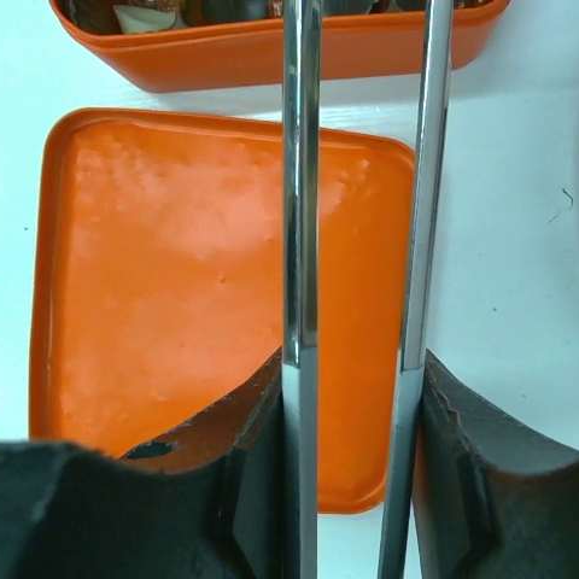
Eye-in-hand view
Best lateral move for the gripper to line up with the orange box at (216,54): left.
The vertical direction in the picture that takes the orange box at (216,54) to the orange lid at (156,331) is down.
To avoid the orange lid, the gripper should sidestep right.
